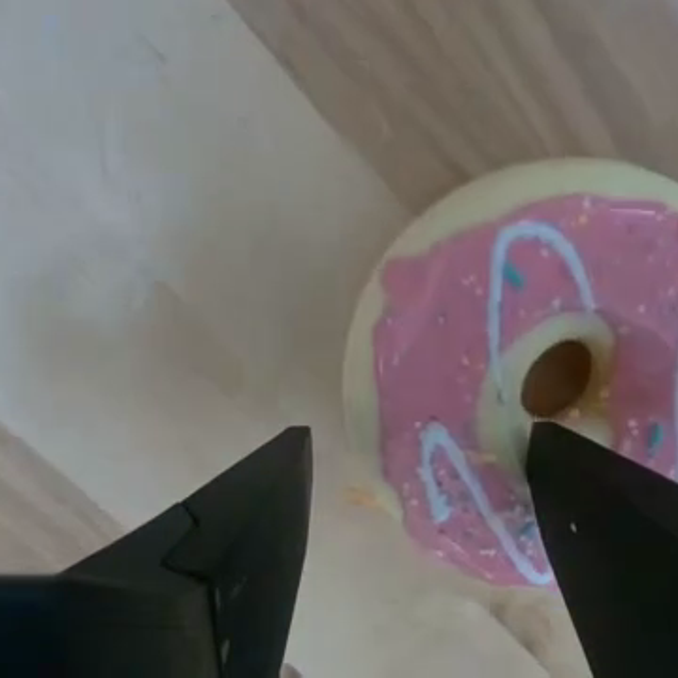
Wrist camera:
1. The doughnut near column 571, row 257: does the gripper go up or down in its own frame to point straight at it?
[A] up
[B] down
[A]
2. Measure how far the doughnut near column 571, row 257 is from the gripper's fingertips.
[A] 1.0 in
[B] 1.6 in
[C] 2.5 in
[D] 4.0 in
[B]
